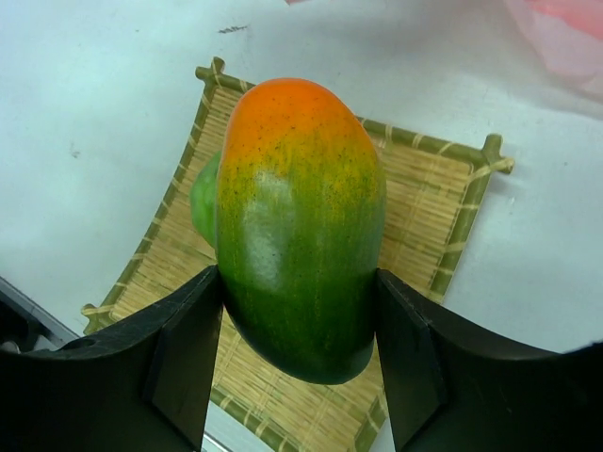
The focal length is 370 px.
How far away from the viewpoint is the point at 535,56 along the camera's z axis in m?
0.216

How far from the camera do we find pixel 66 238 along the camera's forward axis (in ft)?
1.077

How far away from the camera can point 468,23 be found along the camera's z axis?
23.4 cm

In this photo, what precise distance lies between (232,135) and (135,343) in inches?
3.04

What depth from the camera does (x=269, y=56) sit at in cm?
28.4

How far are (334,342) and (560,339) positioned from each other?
0.139m

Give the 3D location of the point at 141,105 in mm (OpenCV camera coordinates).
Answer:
(-137, -104, 324)

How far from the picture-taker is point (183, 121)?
304 millimetres

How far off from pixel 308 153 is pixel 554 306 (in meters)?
0.165

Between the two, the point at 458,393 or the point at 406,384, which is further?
the point at 406,384

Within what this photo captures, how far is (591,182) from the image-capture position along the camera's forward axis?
195 mm

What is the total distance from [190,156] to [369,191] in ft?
0.646

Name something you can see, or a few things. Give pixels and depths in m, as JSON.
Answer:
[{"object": "green-and-orange mango", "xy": [300, 221], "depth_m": 0.112}, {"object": "bamboo mat", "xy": [429, 206], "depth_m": 0.213}]

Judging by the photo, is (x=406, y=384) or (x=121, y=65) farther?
(x=121, y=65)

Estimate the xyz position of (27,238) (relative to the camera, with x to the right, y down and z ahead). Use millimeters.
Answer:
(-255, 13, 347)

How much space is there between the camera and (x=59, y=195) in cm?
34.1

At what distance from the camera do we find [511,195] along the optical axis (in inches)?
8.20

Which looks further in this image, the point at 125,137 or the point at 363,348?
the point at 125,137
